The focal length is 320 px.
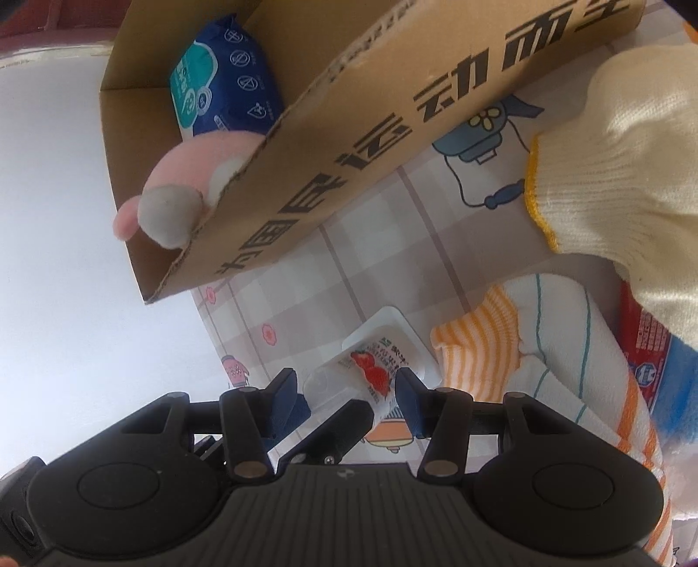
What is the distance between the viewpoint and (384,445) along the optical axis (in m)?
0.211

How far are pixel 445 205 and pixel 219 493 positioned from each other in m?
0.152

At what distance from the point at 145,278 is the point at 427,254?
0.169 meters

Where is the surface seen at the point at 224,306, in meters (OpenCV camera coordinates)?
(-0.116, 0.006, 0.295)

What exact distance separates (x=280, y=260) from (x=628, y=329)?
0.721 feet

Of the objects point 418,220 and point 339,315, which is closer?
point 418,220

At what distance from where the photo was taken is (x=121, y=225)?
158 mm

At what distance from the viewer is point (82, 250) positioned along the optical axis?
1.725ft

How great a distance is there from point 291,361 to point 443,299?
13.0 cm

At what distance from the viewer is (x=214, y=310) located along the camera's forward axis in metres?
0.311

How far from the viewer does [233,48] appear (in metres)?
0.181

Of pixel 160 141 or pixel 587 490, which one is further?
pixel 160 141

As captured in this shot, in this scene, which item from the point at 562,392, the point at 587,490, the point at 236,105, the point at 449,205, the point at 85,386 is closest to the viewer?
the point at 587,490

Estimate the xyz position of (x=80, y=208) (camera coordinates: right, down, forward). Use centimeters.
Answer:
(-59.7, -20.5, 53.4)

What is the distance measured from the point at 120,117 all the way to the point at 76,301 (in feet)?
1.632

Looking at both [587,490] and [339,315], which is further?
[339,315]

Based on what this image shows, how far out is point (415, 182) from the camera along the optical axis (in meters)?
0.161

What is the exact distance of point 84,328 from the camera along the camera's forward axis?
500 mm

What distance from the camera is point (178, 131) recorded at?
22.9 centimetres

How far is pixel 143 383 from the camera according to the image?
55.1cm

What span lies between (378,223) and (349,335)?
7.3 cm

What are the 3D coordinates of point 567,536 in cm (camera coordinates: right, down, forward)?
(3.6, 3.9, 3.4)

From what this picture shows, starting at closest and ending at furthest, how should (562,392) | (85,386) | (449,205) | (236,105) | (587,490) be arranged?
(587,490) → (562,392) → (449,205) → (236,105) → (85,386)
